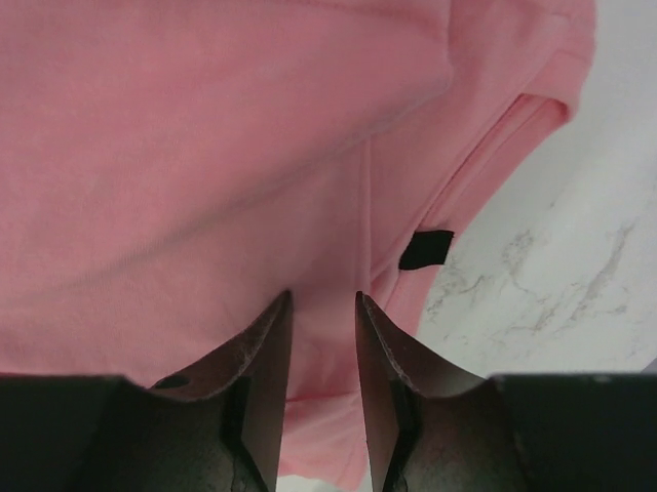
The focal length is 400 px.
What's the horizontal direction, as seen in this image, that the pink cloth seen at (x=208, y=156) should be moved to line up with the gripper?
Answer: right
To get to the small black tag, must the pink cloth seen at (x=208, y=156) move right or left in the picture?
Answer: right
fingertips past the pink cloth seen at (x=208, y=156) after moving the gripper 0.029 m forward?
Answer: yes
